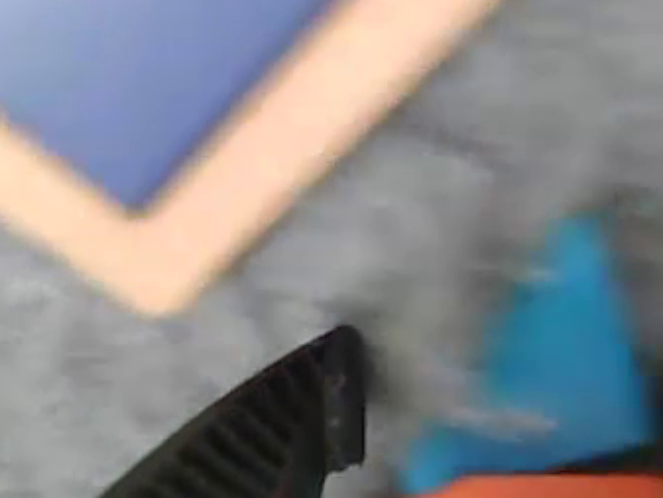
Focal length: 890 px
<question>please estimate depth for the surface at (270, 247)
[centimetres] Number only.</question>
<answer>11.0</answer>
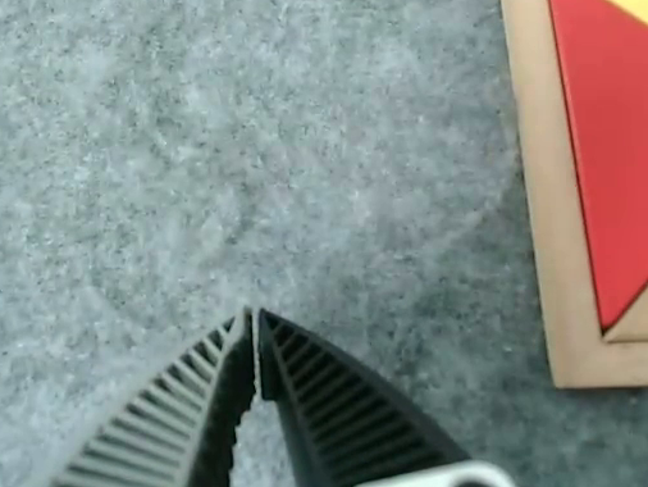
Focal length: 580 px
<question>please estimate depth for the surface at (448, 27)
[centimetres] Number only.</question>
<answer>17.2</answer>
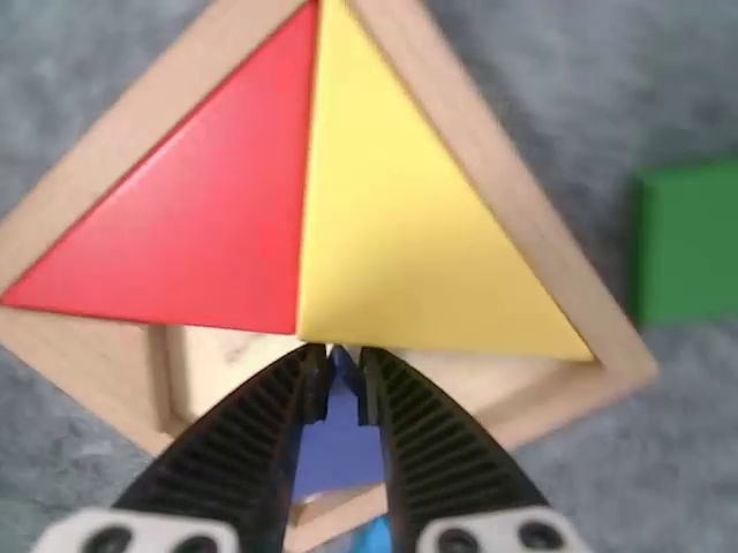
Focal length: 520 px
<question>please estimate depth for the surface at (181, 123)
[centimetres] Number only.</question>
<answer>10.5</answer>
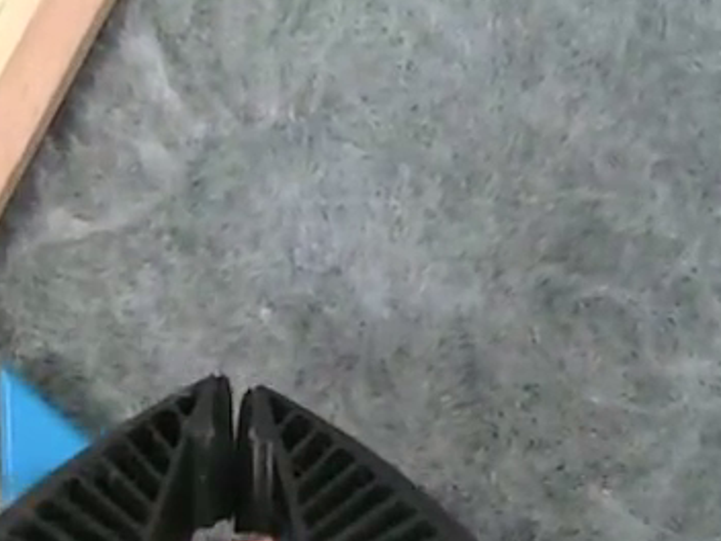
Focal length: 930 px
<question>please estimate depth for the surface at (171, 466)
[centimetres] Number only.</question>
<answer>11.0</answer>
